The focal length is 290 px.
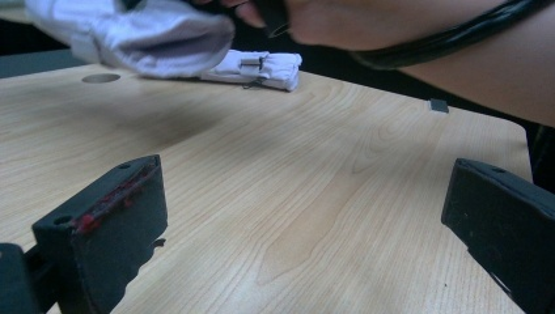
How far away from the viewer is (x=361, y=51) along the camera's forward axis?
0.20 metres

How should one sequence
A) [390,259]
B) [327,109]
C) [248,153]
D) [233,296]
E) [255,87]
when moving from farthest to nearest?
1. [255,87]
2. [327,109]
3. [248,153]
4. [390,259]
5. [233,296]

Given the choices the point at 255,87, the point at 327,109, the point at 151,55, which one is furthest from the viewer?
the point at 255,87

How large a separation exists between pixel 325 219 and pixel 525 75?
0.497 ft

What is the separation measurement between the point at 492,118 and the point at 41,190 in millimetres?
464

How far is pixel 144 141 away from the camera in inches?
10.40

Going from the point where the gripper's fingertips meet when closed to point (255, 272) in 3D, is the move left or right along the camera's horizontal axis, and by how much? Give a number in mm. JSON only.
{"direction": "left", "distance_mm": 21}

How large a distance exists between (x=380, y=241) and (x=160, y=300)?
0.13 m

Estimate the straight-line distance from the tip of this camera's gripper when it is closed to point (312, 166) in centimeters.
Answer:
13.1

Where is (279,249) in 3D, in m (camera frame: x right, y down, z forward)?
(0.001, 0.054, 0.166)

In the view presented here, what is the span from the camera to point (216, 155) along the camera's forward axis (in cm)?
25.2

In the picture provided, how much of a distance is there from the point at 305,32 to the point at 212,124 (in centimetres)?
14.5

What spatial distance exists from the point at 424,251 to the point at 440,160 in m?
0.12

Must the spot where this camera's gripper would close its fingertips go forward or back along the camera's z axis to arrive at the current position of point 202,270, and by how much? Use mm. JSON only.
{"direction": "forward", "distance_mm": 38}

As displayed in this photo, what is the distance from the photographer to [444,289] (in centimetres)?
14.8

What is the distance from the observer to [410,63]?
18.7 cm

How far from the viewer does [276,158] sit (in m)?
0.25

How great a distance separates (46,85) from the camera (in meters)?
0.38

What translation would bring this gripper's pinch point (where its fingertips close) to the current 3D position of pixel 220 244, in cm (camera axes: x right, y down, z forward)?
(-4.3, 4.4, 5.4)

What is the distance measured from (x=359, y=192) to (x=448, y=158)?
11.2 cm

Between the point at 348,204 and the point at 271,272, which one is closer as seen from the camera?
the point at 271,272

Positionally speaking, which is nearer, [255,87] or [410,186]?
[410,186]

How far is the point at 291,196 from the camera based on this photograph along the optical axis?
0.21 meters

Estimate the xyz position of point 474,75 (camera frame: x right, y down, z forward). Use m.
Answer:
(0.128, -0.053, 0.183)

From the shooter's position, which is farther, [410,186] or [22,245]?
[410,186]

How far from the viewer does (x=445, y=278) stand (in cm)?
15.4

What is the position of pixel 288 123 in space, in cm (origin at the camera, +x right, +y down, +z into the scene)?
(1.2, -3.7, 31.4)
